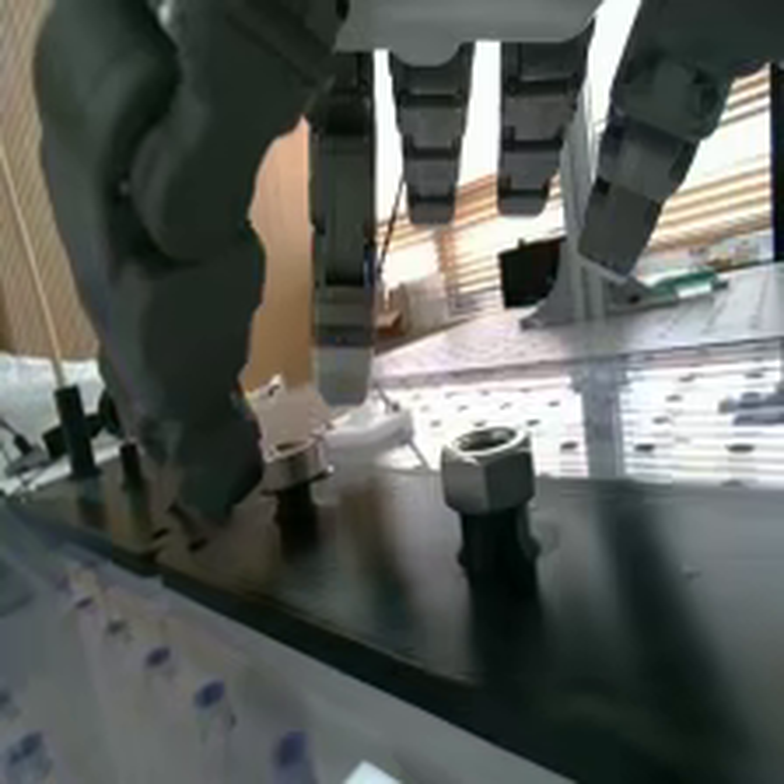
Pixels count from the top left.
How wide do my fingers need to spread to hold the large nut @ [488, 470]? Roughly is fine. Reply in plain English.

roughly 17 millimetres

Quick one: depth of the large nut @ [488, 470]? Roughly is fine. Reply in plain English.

Around 92 millimetres.

